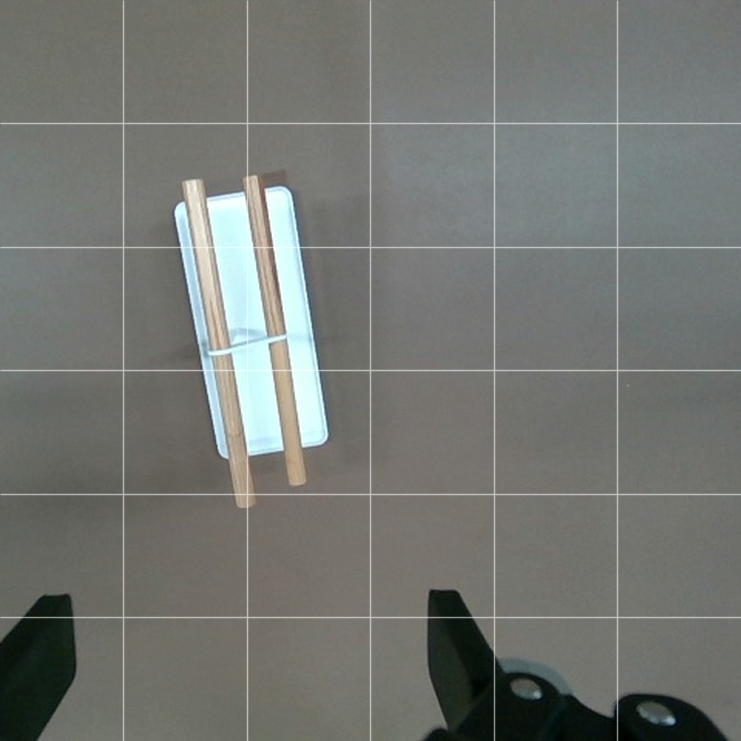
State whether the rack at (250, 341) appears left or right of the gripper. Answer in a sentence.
From the hand's current position, the rack at (250, 341) is to the left.

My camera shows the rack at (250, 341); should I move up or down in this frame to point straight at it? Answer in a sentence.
To be aimed dead at the rack at (250, 341), I should move in my camera view up.

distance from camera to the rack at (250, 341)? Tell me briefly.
The depth of the rack at (250, 341) is 45.7 cm.

